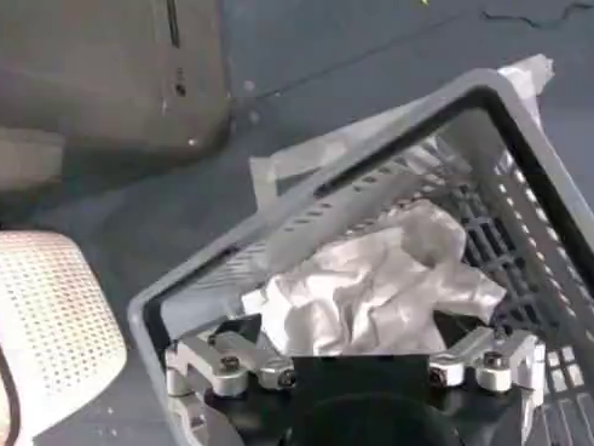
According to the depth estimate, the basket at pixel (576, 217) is 0.216 m from the camera.
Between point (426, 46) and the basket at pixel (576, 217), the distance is 0.321 m.
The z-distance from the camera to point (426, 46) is 0.462 m.
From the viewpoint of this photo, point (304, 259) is 0.494 m away.
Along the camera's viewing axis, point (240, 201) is 0.619 m out.
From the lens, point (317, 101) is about 0.542 m away.
